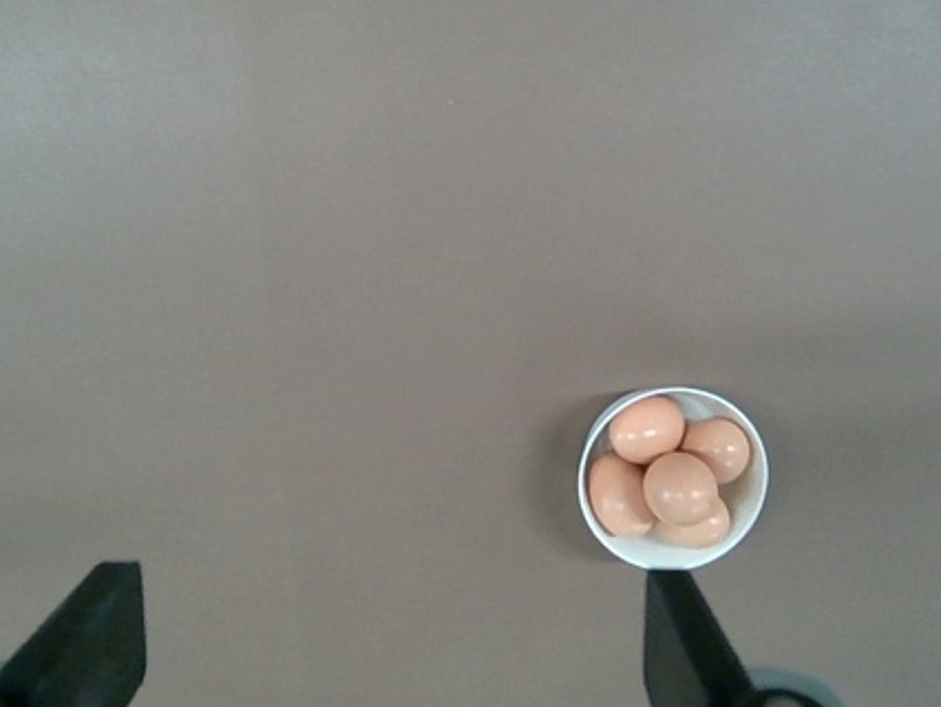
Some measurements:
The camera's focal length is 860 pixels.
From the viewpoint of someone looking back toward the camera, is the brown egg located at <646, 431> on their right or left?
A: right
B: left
B
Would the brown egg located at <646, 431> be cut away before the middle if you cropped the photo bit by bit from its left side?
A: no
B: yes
A
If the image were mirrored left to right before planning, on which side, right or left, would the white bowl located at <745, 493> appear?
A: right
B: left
B
